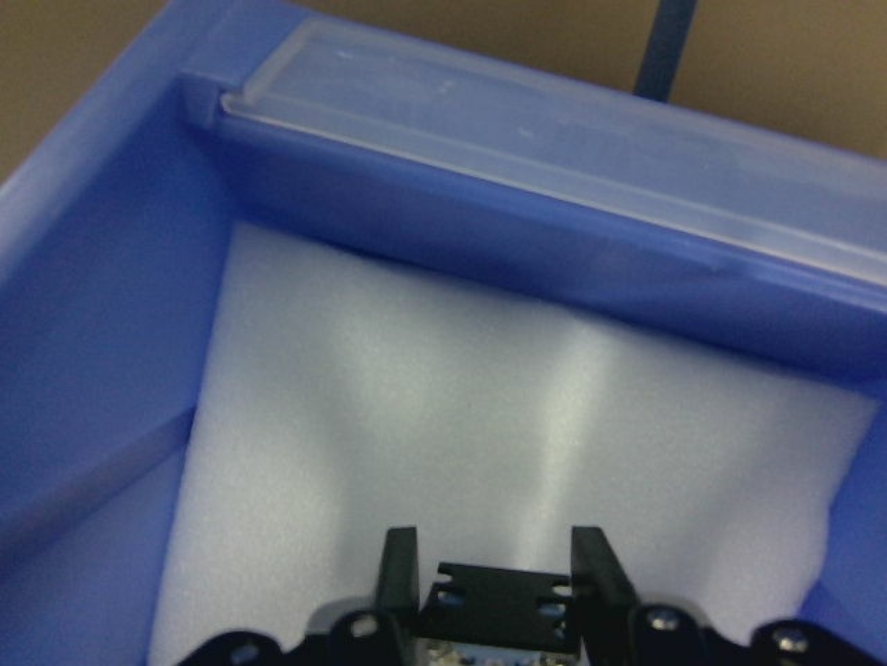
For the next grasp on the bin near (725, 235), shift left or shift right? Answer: Should be right.
